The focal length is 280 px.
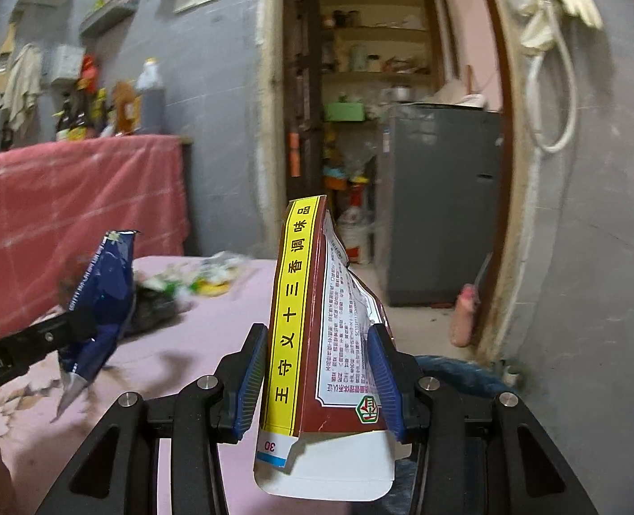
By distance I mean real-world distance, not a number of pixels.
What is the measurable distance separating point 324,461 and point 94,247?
20.73 inches

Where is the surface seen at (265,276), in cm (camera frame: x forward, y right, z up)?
(40.0, -7.6, -2.8)

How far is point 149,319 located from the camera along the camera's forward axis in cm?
25.6

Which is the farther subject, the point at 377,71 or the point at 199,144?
the point at 377,71

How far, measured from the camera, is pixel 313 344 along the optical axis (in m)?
0.10

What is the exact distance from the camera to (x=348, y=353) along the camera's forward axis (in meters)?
0.10

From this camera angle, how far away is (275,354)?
0.10 metres

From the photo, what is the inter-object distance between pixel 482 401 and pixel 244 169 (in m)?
0.73

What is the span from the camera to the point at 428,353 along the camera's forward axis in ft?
2.92

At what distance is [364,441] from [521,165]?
2.589 ft

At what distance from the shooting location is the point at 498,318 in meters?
0.72

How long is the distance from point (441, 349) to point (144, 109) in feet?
3.92

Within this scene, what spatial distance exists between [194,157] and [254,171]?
19.6cm

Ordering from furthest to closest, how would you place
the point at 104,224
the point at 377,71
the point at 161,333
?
the point at 377,71
the point at 104,224
the point at 161,333

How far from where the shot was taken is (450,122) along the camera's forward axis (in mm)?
866

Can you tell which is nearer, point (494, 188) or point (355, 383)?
point (355, 383)

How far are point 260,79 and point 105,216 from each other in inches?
19.82

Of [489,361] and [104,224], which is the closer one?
[104,224]

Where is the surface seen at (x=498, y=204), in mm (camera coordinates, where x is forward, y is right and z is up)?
(717, 569, 165)

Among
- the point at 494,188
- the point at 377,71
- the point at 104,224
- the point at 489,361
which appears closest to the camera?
the point at 104,224

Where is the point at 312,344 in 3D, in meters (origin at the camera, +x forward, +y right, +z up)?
(0.102, -0.002, -0.033)

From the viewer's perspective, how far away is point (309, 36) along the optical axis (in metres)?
1.18

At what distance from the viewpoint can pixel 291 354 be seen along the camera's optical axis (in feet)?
0.33
